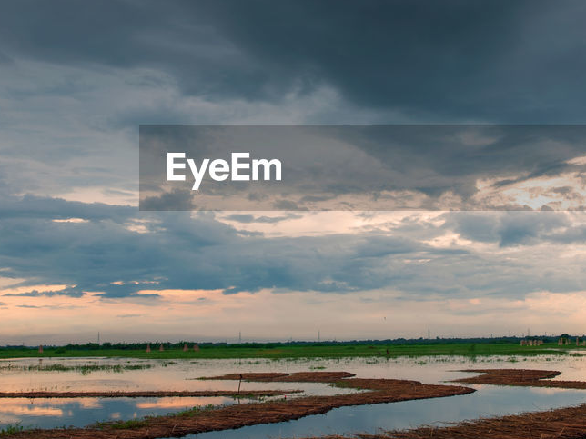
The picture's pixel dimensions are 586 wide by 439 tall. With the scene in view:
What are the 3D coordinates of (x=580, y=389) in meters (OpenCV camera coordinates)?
(28.10, 16.53, 64.49)

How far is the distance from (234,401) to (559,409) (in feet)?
85.4

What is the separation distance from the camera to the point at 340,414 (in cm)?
4931

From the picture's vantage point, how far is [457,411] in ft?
162

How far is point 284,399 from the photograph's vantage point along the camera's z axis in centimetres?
5712

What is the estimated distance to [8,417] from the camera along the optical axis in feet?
165

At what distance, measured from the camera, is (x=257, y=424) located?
143 ft

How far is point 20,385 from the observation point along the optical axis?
78435 millimetres

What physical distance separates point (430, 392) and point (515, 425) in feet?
74.5

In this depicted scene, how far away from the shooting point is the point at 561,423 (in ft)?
134

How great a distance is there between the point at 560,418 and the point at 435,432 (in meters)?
10.2

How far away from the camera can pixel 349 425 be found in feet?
142

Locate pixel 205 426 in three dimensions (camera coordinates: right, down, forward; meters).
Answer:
(-5.28, 12.57, 41.25)

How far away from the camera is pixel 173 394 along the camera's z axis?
63.5 m

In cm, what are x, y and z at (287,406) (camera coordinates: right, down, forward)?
(-30, 1418, 5116)
